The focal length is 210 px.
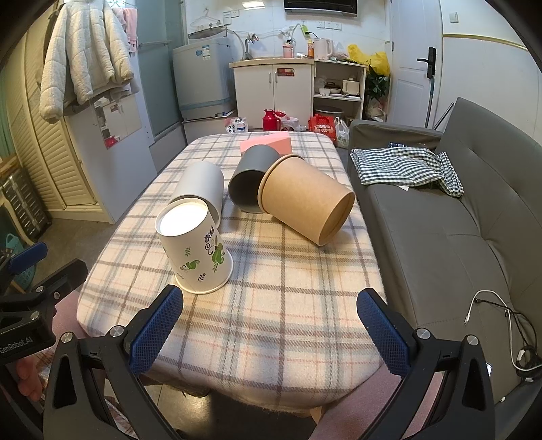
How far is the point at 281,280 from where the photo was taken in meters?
0.22

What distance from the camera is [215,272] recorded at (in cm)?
20.3

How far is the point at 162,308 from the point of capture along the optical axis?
0.08m

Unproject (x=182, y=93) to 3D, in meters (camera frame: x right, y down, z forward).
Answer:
(-0.856, -1.286, 1.573)

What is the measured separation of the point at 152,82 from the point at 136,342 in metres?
1.99

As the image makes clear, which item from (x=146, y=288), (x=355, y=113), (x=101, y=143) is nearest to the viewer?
(x=146, y=288)

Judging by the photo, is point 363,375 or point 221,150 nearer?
point 363,375

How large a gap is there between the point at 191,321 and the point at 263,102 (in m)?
1.96

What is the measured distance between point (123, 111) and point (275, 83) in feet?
4.22

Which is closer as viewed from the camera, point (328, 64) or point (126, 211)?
point (126, 211)

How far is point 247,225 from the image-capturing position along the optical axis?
28.4 centimetres

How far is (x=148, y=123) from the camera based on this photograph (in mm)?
1335

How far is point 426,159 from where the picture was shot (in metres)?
0.74

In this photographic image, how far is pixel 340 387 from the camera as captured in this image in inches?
5.28

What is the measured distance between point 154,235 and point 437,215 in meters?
0.83

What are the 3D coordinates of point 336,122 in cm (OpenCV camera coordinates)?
(57.8, -93.3, 161.9)

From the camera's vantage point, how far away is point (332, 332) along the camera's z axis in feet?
0.56

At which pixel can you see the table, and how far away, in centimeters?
(271,338), 17.2 centimeters
